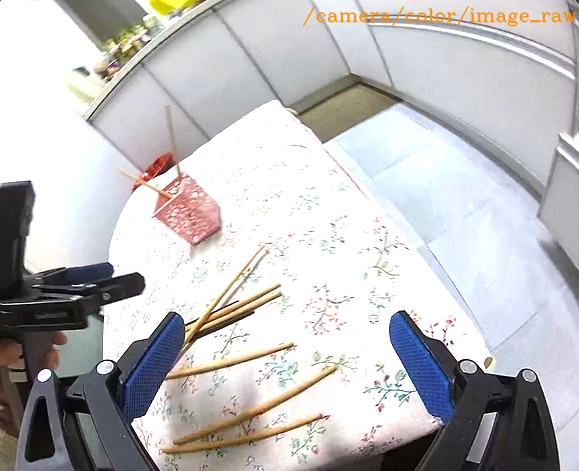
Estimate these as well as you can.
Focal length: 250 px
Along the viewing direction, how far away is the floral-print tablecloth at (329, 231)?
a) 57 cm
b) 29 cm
b) 29 cm
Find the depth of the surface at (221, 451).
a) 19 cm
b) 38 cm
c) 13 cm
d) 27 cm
a) 19 cm
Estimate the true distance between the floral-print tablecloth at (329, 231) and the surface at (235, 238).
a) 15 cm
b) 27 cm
a) 15 cm
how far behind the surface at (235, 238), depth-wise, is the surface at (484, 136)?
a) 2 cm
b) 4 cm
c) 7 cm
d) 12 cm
d) 12 cm
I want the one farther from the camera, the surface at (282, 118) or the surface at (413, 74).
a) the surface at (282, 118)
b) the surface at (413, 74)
b) the surface at (413, 74)
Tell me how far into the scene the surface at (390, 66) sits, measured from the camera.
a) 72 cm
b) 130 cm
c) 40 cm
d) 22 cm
a) 72 cm
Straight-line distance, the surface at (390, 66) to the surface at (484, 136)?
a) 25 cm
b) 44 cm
b) 44 cm
